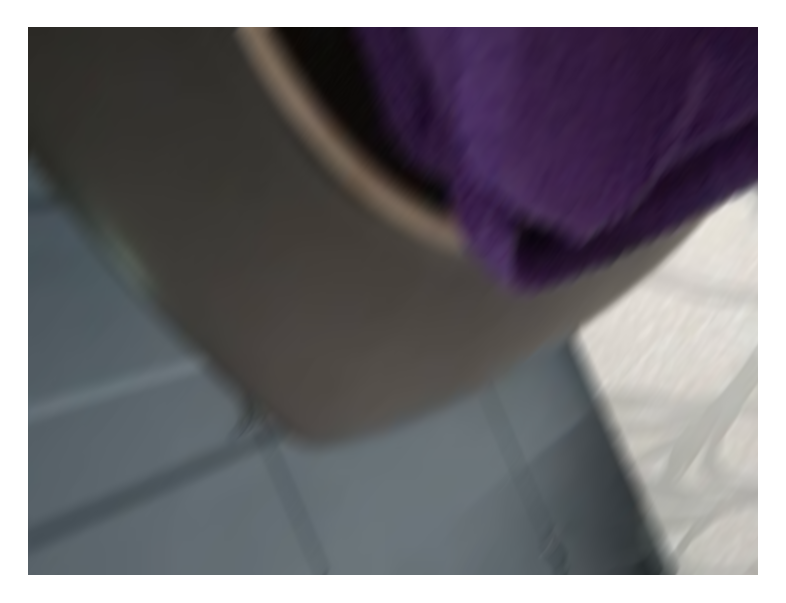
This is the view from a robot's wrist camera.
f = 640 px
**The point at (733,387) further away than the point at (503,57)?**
yes

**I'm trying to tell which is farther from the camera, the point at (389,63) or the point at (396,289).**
the point at (396,289)

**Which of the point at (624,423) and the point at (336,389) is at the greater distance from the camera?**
the point at (624,423)

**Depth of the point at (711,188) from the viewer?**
8.7 centimetres

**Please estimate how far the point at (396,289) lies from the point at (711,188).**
5.5 centimetres

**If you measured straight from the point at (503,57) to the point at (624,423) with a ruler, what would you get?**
71.5 centimetres

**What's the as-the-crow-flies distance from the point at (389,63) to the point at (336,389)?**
6.1 centimetres

